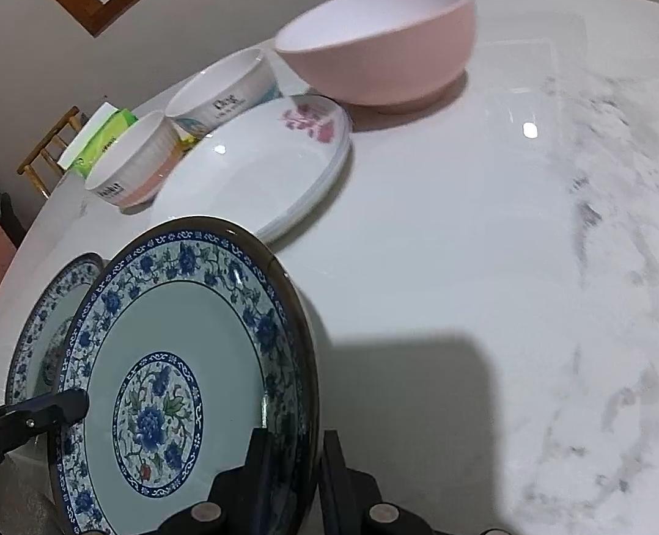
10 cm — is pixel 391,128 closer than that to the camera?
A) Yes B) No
B
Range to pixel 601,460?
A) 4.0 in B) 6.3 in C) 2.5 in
A
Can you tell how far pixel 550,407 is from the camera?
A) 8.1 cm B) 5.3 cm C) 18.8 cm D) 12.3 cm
D
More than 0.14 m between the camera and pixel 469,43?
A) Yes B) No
A
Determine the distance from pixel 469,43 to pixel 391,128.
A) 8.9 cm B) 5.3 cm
A
